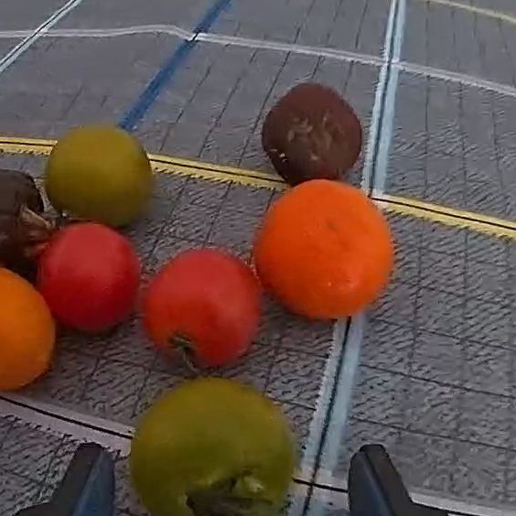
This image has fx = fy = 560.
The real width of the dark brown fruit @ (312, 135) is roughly thirty-five millimetres.
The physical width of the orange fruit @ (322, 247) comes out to thirty-nine millimetres.
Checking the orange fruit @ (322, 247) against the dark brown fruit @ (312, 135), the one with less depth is the orange fruit.
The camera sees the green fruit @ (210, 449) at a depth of one hundred nine millimetres.
